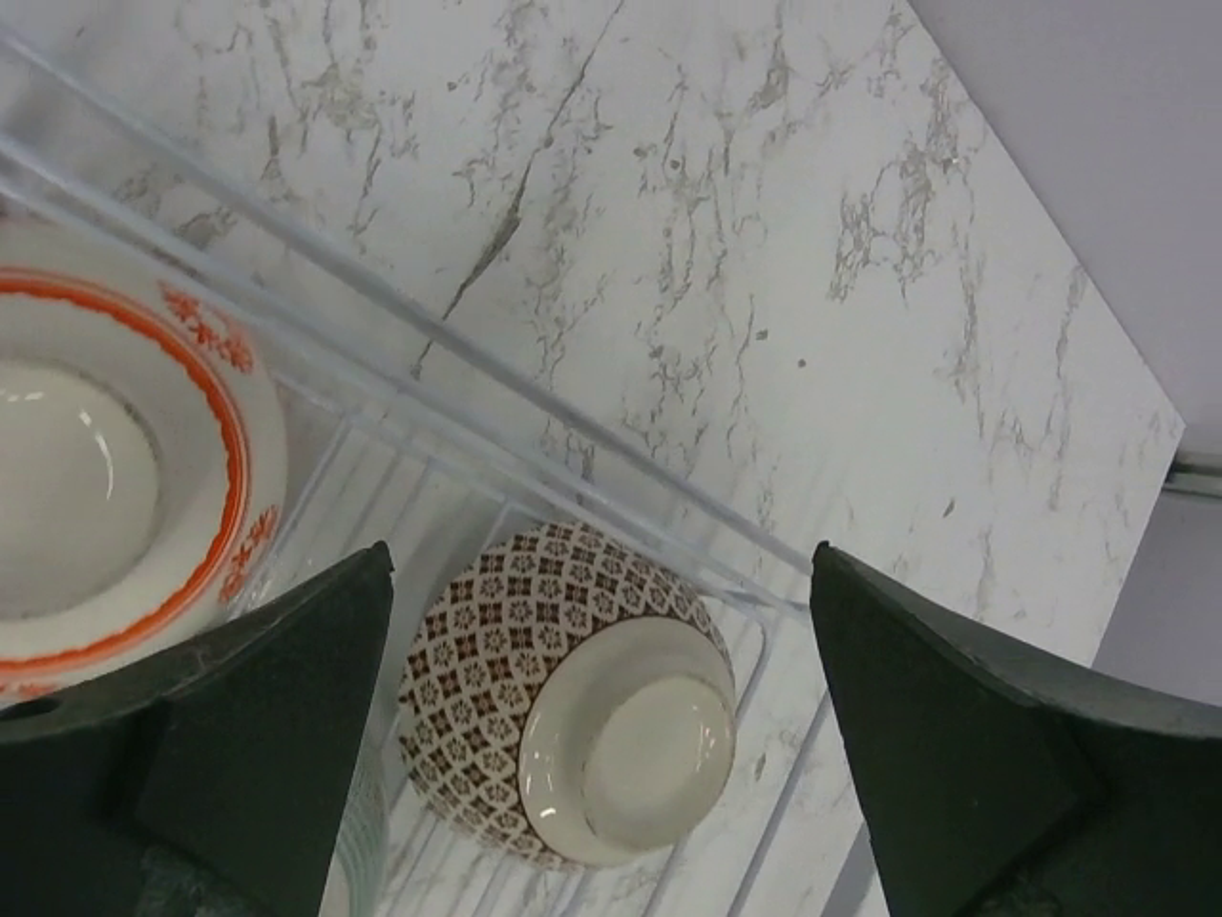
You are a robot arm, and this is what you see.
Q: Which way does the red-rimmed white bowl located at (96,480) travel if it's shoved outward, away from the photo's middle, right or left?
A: left
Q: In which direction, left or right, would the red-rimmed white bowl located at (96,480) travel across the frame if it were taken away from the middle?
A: left
